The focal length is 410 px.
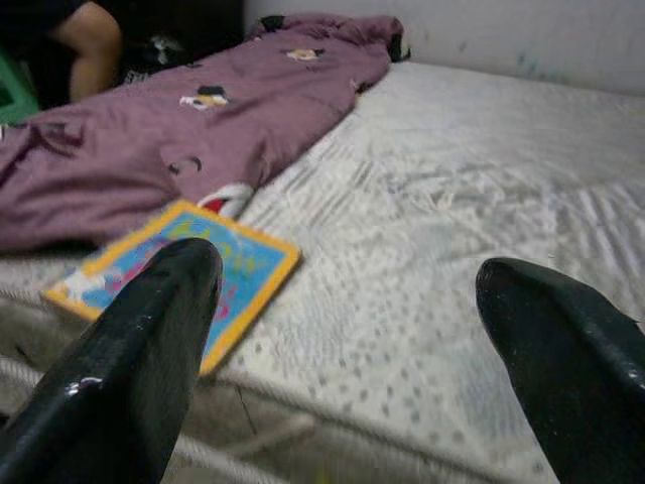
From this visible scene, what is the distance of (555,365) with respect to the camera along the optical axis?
0.233 feet

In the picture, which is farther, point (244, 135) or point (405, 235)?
point (244, 135)

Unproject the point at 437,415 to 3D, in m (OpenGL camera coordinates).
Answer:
(0.085, -0.129, -0.304)

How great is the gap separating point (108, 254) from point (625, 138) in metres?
0.998

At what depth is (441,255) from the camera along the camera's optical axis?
46.8cm

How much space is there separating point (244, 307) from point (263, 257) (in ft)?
0.241

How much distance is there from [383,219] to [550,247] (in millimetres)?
206

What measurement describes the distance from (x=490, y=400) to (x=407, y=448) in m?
0.080

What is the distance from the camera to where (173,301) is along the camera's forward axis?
0.071m

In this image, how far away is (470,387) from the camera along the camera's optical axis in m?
0.324

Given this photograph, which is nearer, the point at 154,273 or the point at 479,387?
the point at 154,273

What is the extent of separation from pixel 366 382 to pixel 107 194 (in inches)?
13.17

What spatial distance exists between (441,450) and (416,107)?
79.8 centimetres

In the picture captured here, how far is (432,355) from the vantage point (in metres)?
0.349

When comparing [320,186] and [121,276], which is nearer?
[121,276]

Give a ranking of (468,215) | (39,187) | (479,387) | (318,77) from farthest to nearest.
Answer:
(318,77) → (468,215) → (39,187) → (479,387)

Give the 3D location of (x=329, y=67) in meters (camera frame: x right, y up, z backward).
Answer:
(0.013, 0.460, -1.067)

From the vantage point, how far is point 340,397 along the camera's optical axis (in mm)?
312

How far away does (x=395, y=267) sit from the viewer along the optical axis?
445 mm

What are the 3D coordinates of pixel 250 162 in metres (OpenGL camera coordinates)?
(-0.100, 0.109, -0.557)

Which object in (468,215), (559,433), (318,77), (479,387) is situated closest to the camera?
(559,433)

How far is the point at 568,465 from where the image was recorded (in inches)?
2.71

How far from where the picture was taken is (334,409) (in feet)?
0.999
